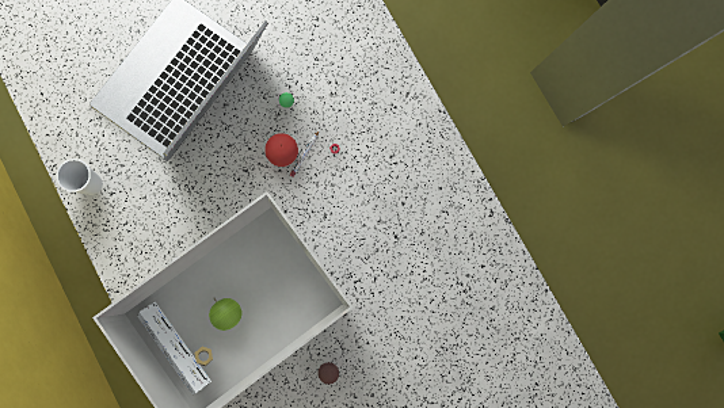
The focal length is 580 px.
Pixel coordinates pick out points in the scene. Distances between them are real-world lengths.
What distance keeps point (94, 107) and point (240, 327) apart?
55.9cm

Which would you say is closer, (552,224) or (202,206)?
(202,206)

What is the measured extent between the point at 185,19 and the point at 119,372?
1.193 meters

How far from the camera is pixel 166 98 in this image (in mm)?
1198

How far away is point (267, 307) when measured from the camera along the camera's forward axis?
3.834 ft

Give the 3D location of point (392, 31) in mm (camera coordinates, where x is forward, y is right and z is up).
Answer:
(1287, 63, 378)

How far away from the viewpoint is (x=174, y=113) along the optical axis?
119.6 centimetres

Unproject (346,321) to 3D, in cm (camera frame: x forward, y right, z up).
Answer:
(118.5, -3.5, -24.4)

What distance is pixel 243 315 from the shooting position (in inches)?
45.70

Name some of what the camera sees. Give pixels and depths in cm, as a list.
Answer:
- box (174, 349): 108.8 cm
- laptop (172, 76): 120.7 cm
- cup (77, 178): 114.2 cm

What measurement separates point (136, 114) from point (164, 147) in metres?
0.094

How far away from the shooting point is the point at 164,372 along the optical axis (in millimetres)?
1124

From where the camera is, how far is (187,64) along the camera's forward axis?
121.3 cm

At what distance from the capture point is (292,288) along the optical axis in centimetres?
118.0

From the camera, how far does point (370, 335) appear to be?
1187 millimetres

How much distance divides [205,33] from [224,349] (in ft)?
2.208
